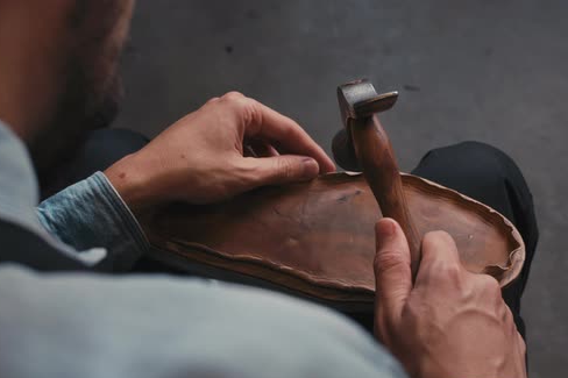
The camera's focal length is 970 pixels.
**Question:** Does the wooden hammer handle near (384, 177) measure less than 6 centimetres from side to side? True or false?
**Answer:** true

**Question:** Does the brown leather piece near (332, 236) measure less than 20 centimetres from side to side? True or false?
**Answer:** true

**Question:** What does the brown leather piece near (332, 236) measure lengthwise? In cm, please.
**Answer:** 28.6 centimetres

